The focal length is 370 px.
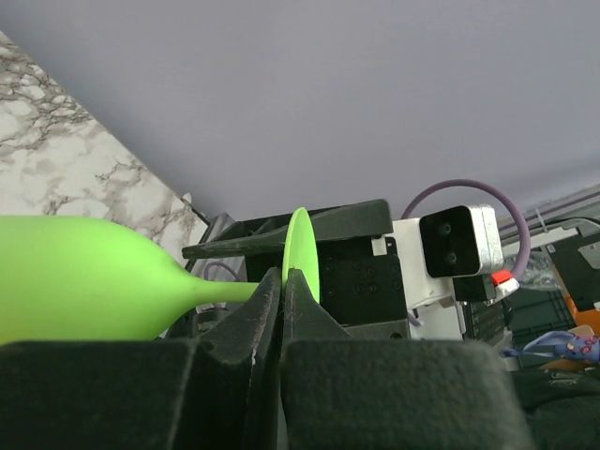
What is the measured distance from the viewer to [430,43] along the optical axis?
1.601 feet

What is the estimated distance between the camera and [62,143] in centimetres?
54.3

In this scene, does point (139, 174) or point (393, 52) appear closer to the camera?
point (393, 52)

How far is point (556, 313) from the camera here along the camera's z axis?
2070 millimetres

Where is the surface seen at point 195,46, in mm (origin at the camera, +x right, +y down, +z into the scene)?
(-160, -273, 543)

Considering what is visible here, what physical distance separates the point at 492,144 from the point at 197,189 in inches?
21.14

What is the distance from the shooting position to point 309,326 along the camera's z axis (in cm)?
8.7

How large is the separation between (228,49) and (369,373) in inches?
23.19

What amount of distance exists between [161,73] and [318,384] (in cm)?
64.6

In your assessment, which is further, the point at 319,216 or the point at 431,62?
the point at 431,62

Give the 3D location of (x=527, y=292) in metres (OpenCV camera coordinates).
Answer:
(1.376, 0.389, 2.234)

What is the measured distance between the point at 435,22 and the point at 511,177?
289mm

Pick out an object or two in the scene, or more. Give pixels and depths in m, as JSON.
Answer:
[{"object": "bowl", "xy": [75, 277], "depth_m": 0.142}]

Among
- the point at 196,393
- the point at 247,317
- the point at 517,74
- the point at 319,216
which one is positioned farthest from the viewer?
the point at 517,74

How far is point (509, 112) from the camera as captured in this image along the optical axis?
534 millimetres

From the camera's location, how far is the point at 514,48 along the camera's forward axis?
0.47 meters

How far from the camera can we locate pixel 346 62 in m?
0.52

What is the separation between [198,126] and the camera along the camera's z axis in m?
0.63
